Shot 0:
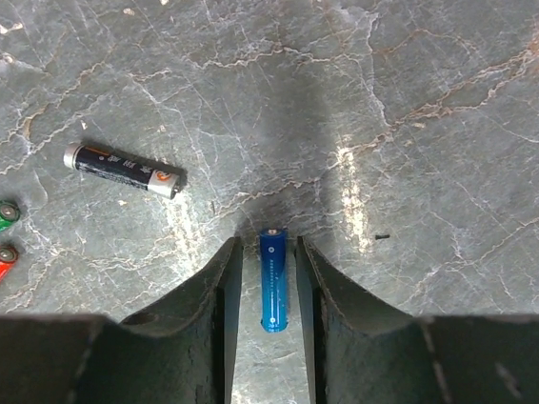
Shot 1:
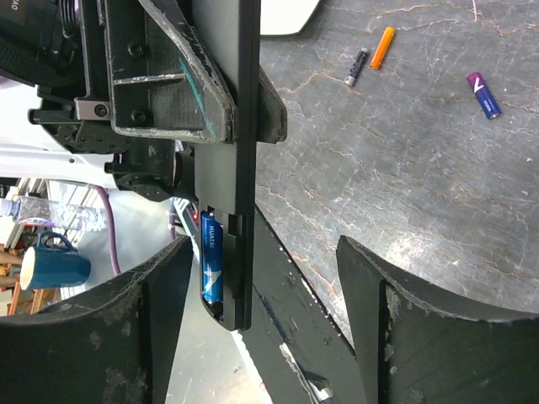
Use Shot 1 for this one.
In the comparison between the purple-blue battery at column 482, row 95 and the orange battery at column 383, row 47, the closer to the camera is the purple-blue battery.
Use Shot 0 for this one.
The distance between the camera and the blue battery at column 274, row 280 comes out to 149 mm.
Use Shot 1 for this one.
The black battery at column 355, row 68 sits 360 mm from the camera.
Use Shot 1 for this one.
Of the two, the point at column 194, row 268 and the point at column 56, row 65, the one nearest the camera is the point at column 56, row 65.
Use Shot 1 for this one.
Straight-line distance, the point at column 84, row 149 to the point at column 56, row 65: 101 mm.
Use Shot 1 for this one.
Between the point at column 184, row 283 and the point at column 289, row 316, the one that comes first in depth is the point at column 184, row 283.
